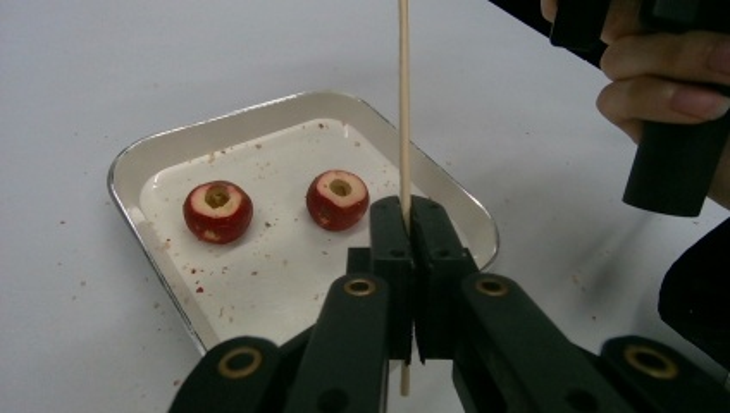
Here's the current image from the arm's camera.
If the robot picked up the metal tray at x=247, y=288 and carried it over to the red cored fruit at x=219, y=205, would it move up or down in the image?
up
Quick check: is the red cored fruit at x=219, y=205 narrow enough for fingers that open to 0.07 m?
Yep.
